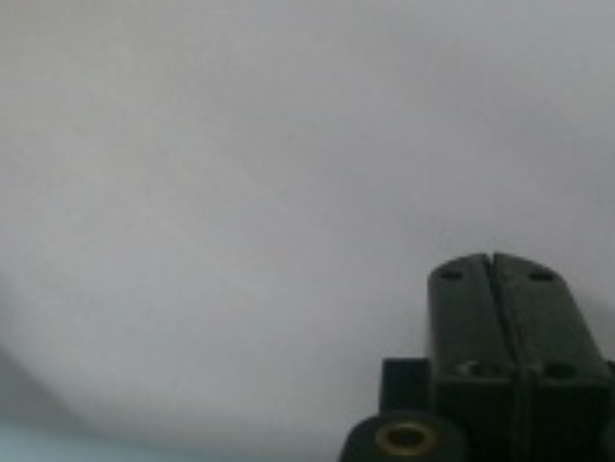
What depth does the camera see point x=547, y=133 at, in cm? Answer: 13.1
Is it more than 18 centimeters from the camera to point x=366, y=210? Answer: Nope
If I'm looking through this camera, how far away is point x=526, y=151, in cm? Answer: 13.0
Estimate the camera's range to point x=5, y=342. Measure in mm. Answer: 127
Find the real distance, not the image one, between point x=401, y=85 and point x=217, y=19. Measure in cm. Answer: 3.9
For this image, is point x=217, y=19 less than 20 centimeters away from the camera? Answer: Yep
